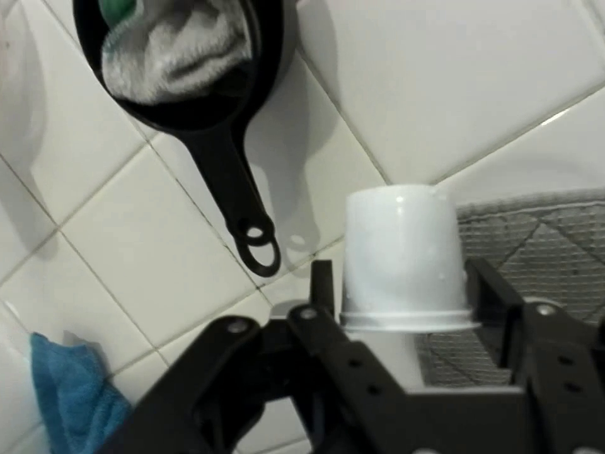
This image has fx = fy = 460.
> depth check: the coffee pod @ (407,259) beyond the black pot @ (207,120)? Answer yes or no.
no
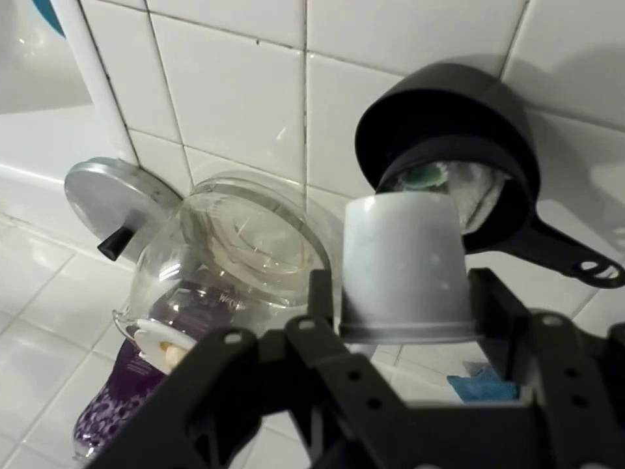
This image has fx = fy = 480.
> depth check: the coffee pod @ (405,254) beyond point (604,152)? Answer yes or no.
no
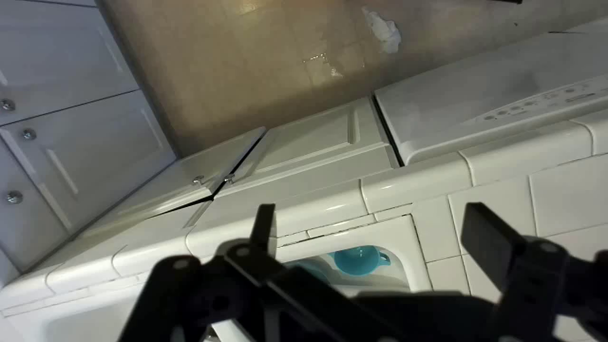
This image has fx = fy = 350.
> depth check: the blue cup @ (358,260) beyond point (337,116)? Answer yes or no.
no
